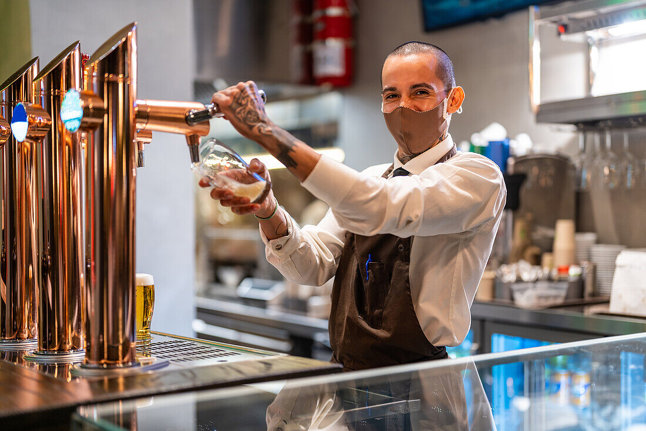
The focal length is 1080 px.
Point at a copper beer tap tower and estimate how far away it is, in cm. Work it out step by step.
Pixel: (117, 191)
Edges: (104, 367), (133, 23)
Size in pixels = √((133 - 104)² + (367 - 23)²) = 345 px
Real size ≈ 55.7 cm
Distance from the camera = focal length × real size / size in pixels = 1080 × 55.7 / 345 = 174.4 cm
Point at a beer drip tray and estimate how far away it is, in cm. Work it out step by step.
Pixel: (196, 352)
Edges: (137, 348), (278, 353)
Size in pixels = √((278 - 137)² + (353 - 348)²) = 141 px
Real size ≈ 25.1 cm
Distance from the camera = focal length × real size / size in pixels = 1080 × 25.1 / 141 = 192.3 cm
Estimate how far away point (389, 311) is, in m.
2.303
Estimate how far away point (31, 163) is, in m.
1.986
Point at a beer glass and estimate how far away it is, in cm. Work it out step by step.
Pixel: (229, 171)
Edges: (199, 150), (265, 196)
Size in pixels = √((265 - 199)² + (196 - 150)²) = 80 px
Real size ≈ 13.8 cm
Distance from the camera = focal length × real size / size in pixels = 1080 × 13.8 / 80 = 186.3 cm
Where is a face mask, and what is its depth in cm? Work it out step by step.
Pixel: (417, 126)
Edges: (391, 133), (460, 110)
Size in pixels = √((460 - 391)² + (133 - 110)²) = 73 px
Real size ≈ 15.8 cm
Distance from the camera = focal length × real size / size in pixels = 1080 × 15.8 / 73 = 233.8 cm
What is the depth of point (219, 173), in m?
1.871
